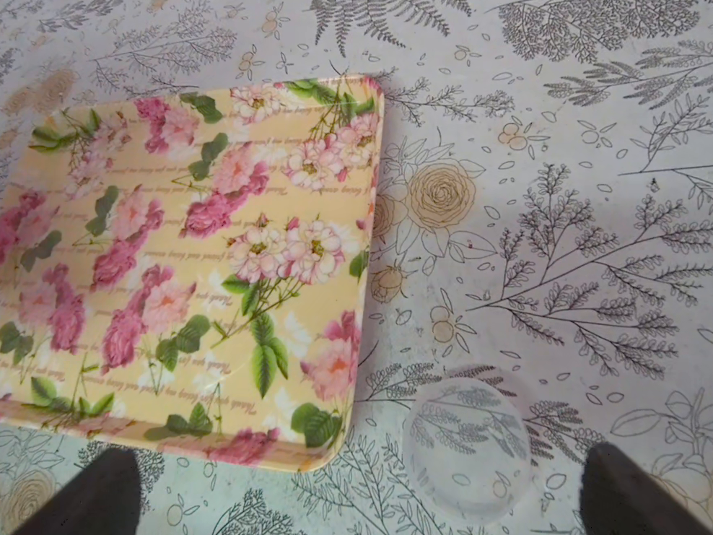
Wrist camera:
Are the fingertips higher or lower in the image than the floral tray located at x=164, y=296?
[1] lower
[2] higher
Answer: [1]
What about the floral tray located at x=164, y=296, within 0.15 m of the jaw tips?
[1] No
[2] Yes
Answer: [1]
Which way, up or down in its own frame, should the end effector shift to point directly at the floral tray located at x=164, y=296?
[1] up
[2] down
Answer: [2]
